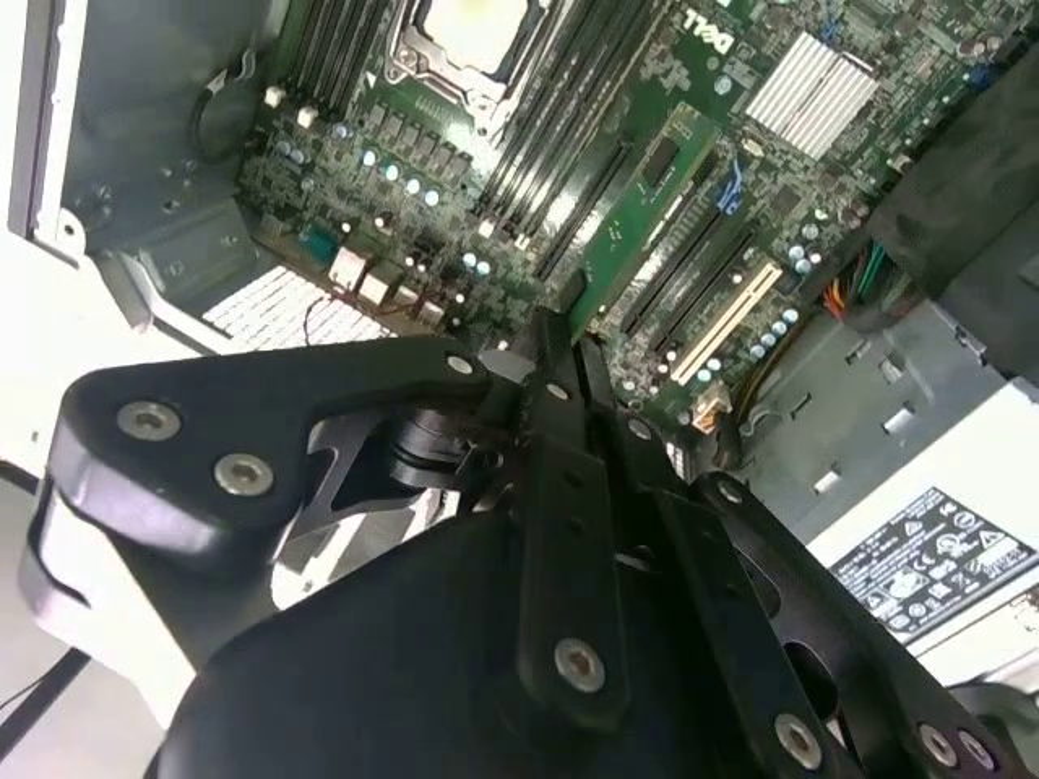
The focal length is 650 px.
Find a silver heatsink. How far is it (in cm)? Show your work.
Location: (817, 90)
Endpoints: (776, 70), (848, 122)
Size in pixels = sqrt((848 - 776)**2 + (122 - 70)**2) = 89 px
Actual size ~ 4.2 cm
Depth = focal length * actual size / size in pixels = 650 * 4.2 / 89 = 30.7 cm
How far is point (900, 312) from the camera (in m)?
0.281
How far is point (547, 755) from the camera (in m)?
0.062
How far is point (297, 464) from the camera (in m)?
0.079
